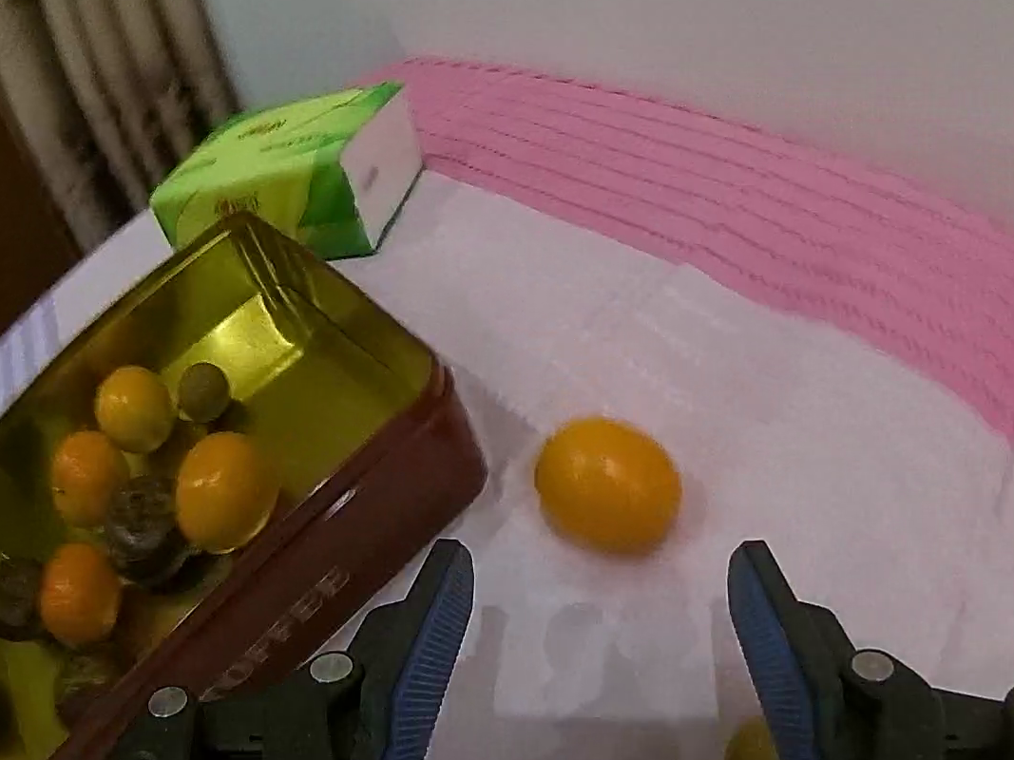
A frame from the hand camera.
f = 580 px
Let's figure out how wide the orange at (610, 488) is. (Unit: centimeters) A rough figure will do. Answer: 4
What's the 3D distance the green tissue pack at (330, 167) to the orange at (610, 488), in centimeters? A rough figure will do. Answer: 19
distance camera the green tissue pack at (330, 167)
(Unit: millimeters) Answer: 229
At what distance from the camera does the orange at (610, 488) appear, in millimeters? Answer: 154
